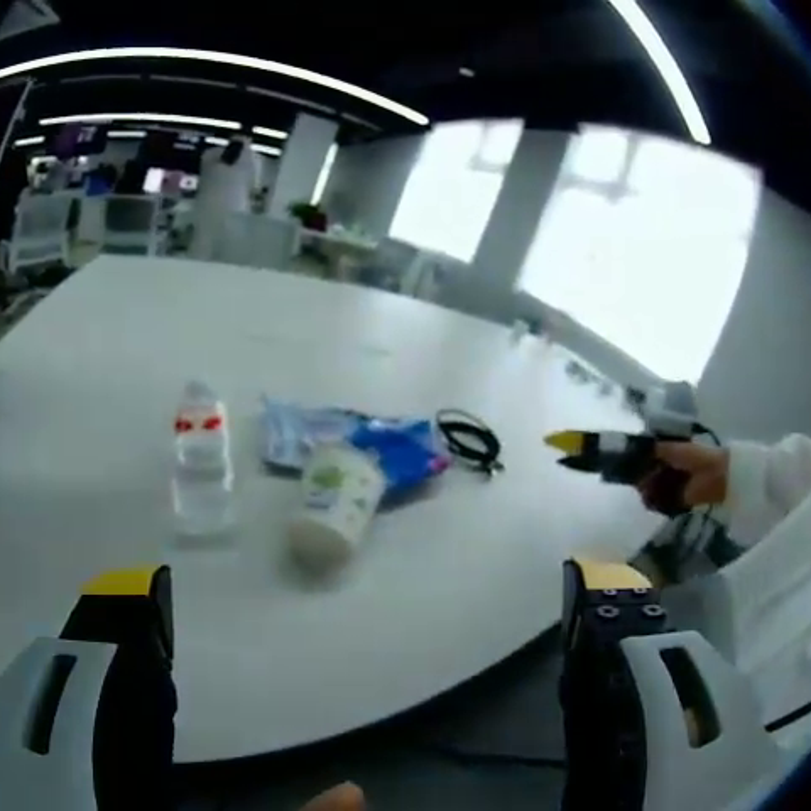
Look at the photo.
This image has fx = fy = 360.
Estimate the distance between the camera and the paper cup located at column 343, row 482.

270 mm

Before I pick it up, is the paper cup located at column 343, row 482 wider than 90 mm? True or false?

false

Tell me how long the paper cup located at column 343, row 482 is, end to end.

102 mm

